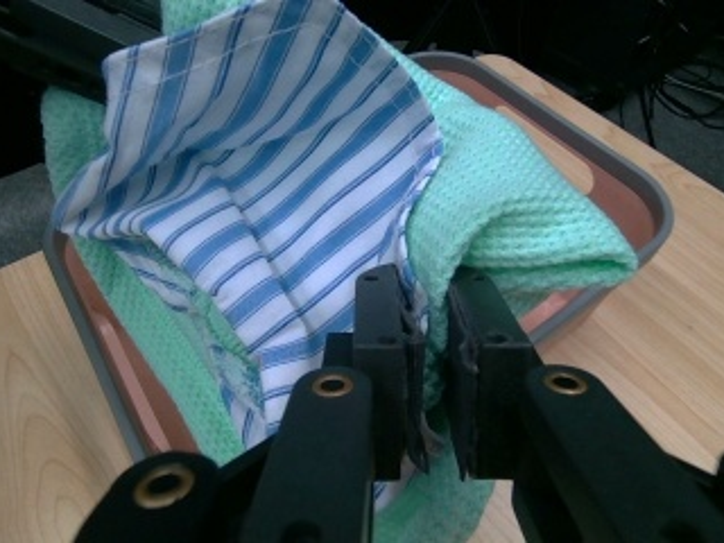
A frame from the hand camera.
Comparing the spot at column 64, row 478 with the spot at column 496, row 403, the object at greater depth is the spot at column 64, row 478.
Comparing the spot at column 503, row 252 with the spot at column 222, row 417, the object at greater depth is the spot at column 222, row 417.
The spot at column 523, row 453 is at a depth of 0.069 metres.
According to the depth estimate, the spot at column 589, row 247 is 0.089 metres from the camera.
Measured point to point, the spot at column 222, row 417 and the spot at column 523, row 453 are 0.082 metres apart.
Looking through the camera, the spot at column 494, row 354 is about 0.071 metres away.
